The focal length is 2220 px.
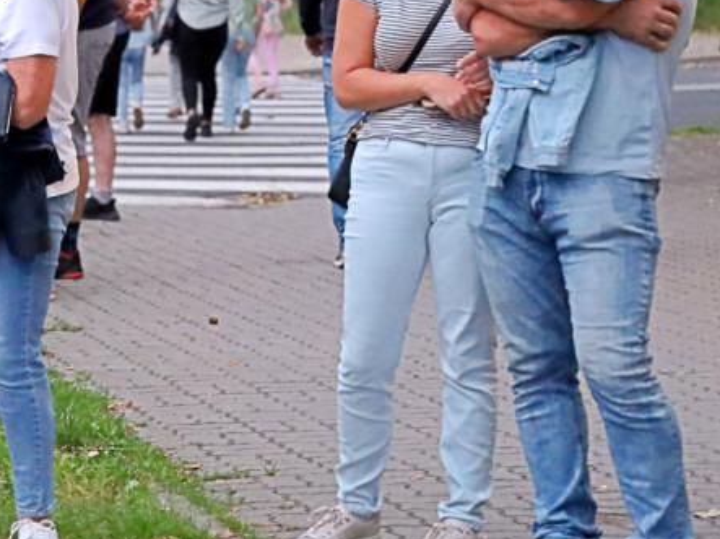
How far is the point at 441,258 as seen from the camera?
5.76 meters

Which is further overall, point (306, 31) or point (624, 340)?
point (306, 31)

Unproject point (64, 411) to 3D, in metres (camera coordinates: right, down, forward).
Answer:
(-0.97, 0.47, 7.28)

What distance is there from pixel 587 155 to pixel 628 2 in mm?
363

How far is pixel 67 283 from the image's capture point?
34.6ft

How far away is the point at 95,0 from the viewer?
1016cm

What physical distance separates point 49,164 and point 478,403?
1270mm

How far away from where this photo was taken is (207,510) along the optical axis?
6254 millimetres

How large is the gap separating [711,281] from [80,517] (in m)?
5.38

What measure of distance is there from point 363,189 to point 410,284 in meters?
0.28

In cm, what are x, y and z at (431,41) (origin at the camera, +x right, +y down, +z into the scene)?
(18, -59, 570)

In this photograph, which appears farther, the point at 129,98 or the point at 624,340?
the point at 129,98

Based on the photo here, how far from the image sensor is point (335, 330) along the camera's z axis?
9.41 metres

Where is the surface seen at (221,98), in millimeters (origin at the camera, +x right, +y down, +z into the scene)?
(-1288, -1602, 20659)

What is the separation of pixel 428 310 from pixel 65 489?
364 centimetres

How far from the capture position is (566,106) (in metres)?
5.15

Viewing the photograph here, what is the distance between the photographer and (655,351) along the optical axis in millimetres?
8926

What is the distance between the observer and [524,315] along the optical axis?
5.42m

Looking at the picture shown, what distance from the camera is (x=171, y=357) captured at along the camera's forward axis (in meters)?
8.72

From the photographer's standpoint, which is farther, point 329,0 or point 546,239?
point 329,0

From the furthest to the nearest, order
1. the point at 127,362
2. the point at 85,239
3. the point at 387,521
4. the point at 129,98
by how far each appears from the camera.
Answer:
the point at 129,98 → the point at 85,239 → the point at 127,362 → the point at 387,521

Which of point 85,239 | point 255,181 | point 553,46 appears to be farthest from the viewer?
point 255,181

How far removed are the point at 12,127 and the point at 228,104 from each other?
541 inches
